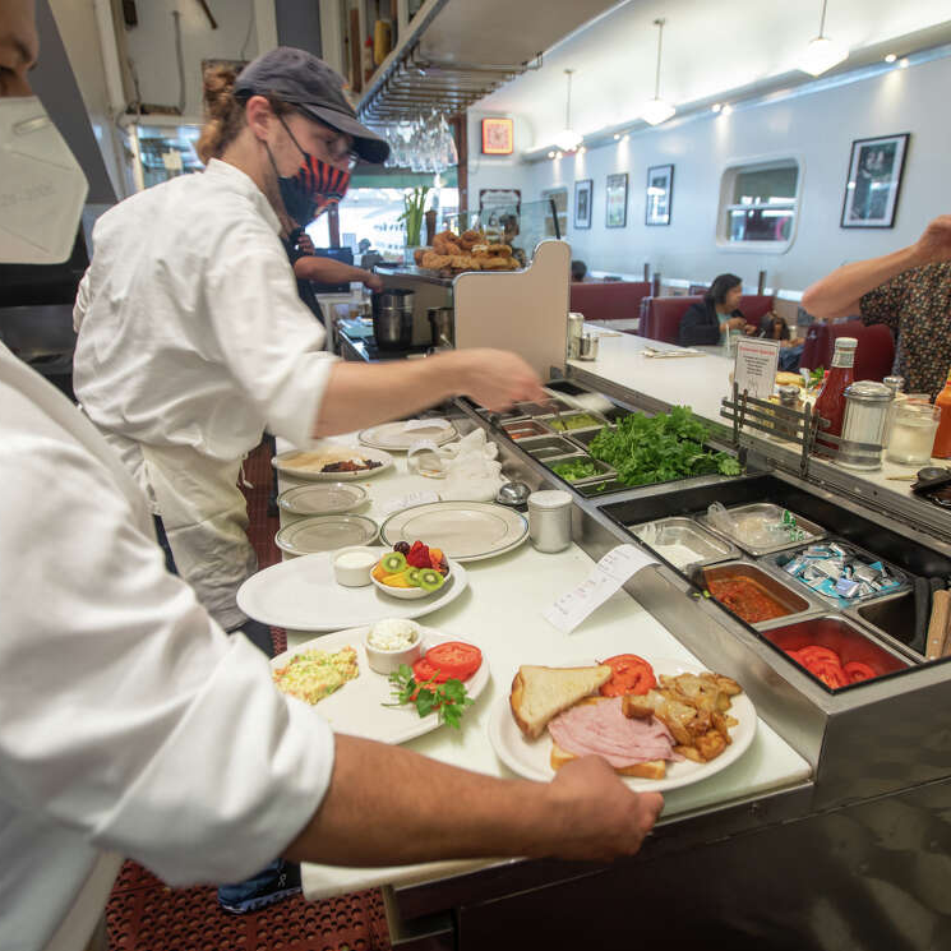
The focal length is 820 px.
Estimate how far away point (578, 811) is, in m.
0.581
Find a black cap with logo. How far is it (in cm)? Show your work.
Position in the image: (312, 95)
Opposite edges: (258, 59), (389, 151)
Span in pixels = √((389 - 258)² + (151 - 59)²) = 160 px
True span ≈ 22.0 cm
Distance from the camera = focal length × true span / span in pixels = 820 × 22.0 / 160 = 112.8 cm
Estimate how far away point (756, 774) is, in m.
0.760
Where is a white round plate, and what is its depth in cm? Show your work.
Position in the image: (675, 774)
Opposite edges: (492, 743), (756, 734)
Span in pixels = √((756 - 492)² + (743 - 734)²) = 264 px
True span ≈ 24.6 cm
Distance from the camera = focal length × true span / span in pixels = 820 × 24.6 / 264 = 76.4 cm
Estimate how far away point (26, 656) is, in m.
0.417
